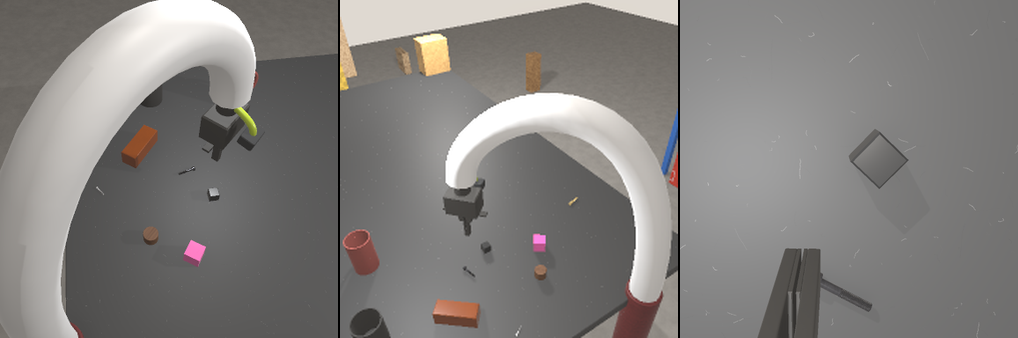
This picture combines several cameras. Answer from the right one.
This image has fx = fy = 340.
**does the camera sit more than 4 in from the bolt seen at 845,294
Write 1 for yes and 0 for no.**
1

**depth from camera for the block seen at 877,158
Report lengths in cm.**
approx. 18.8 cm

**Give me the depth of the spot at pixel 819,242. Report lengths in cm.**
approx. 22.0 cm

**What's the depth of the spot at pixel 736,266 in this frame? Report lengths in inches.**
approx. 8.7 in

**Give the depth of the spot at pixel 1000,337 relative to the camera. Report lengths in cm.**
approx. 23.9 cm

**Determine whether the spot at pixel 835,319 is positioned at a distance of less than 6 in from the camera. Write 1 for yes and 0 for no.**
0

